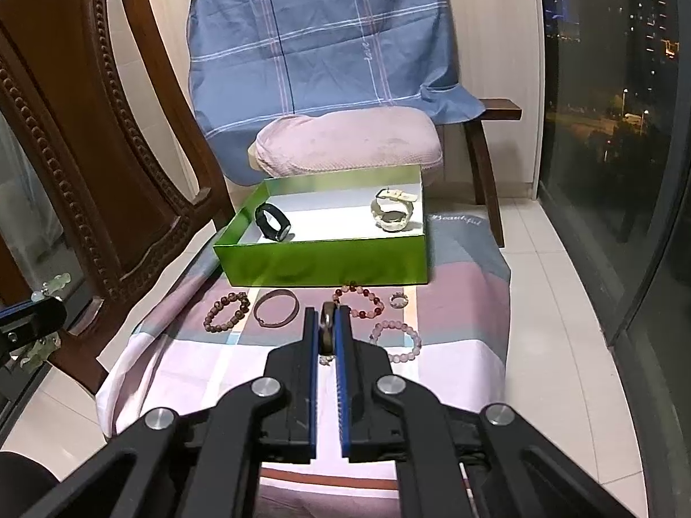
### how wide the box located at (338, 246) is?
roughly 301 millimeters

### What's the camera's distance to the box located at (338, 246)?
roughly 409 millimeters

